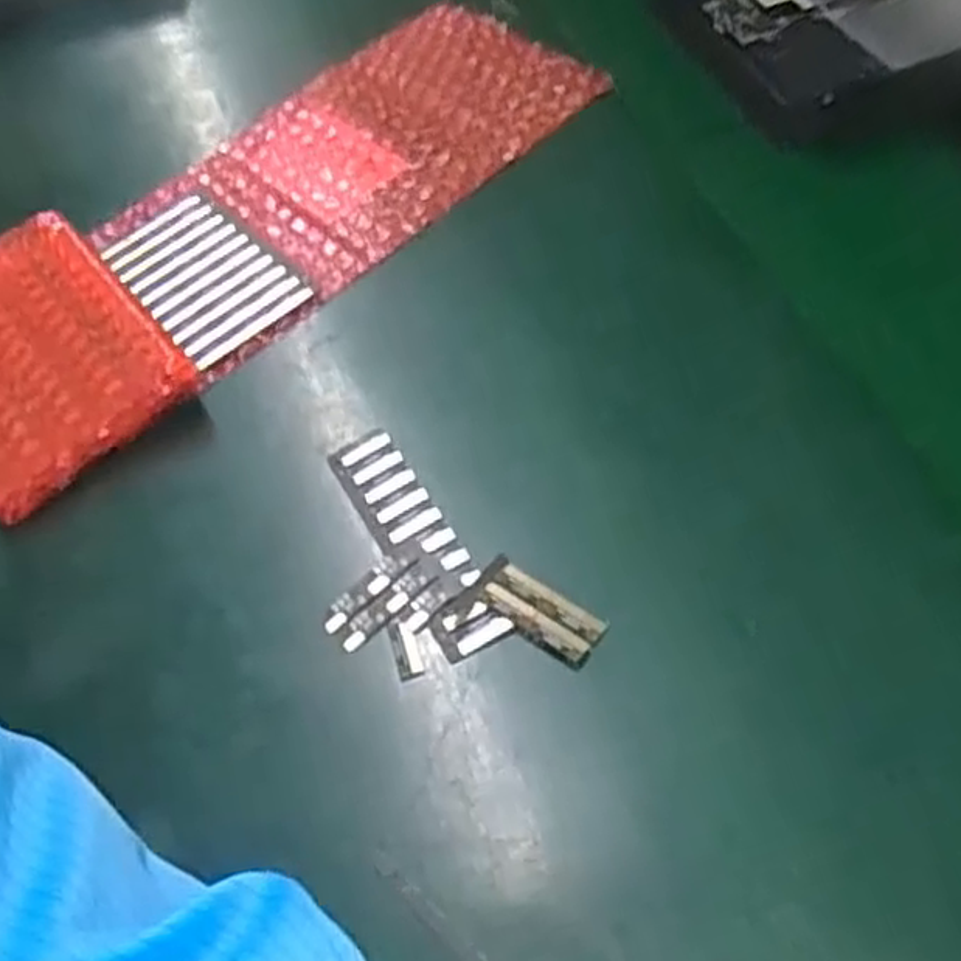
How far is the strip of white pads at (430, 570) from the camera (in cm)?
38.6
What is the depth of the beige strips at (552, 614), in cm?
36.2
